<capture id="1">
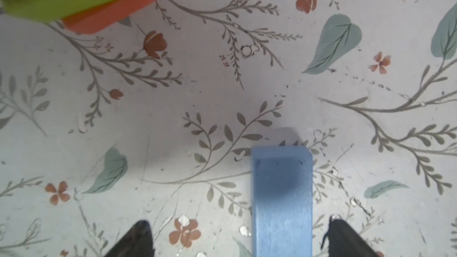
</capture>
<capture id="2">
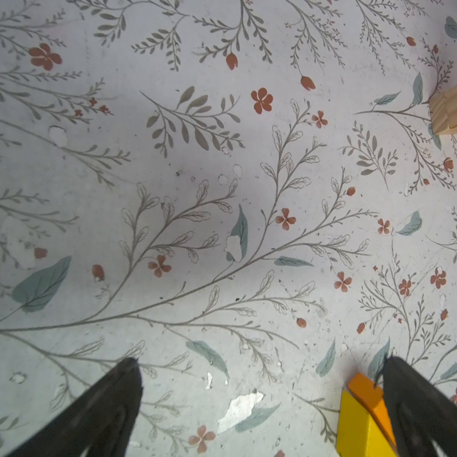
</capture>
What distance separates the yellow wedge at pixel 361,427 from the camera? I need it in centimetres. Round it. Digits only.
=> 17
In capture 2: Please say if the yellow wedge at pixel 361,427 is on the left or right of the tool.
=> right
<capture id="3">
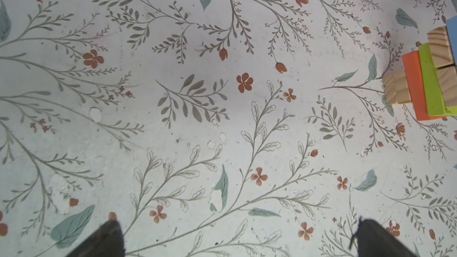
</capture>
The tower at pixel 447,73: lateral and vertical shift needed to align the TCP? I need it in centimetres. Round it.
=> right by 17; up by 1
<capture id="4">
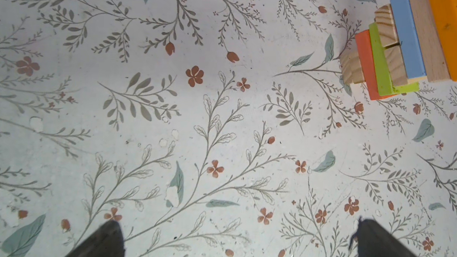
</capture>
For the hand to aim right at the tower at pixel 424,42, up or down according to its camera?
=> up
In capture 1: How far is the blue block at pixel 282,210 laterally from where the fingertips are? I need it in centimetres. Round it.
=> right by 2
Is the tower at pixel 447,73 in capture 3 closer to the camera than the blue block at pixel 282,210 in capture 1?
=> no
